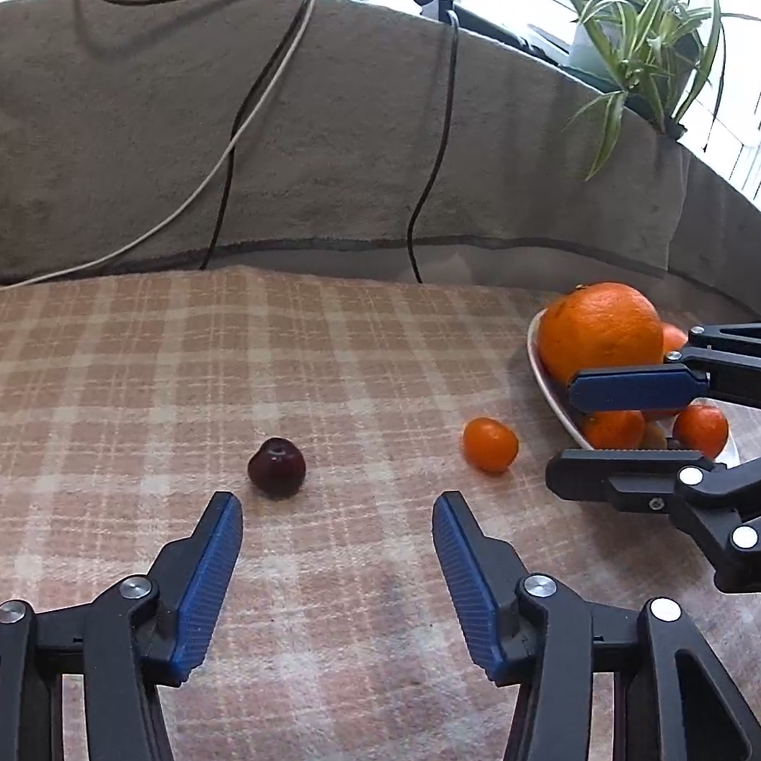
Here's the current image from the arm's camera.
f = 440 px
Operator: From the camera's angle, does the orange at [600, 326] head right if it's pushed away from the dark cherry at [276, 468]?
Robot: Yes
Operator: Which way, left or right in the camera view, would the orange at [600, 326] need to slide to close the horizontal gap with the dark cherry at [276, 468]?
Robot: Left
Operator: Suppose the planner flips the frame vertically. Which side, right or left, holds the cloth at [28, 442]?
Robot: Left
